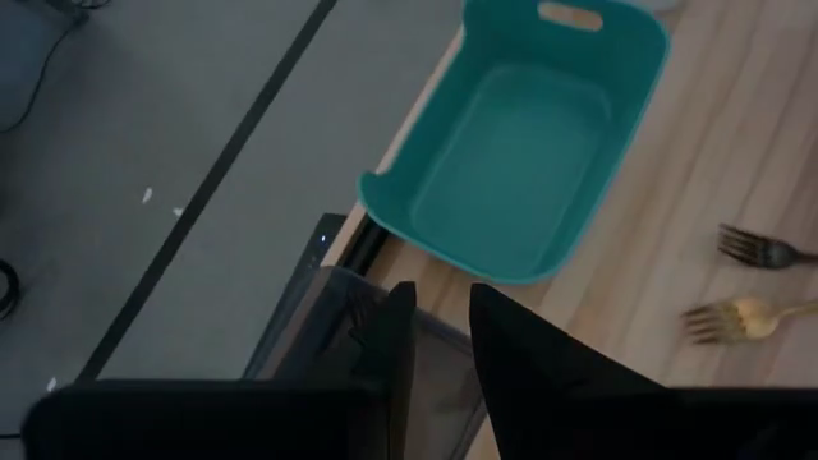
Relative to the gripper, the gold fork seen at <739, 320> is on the right.
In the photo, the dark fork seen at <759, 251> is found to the right of the gripper.
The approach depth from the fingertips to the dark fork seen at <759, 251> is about sixteen centimetres.
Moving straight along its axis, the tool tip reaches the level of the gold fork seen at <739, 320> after fourteen centimetres.
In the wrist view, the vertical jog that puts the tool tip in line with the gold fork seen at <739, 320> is nine centimetres down.
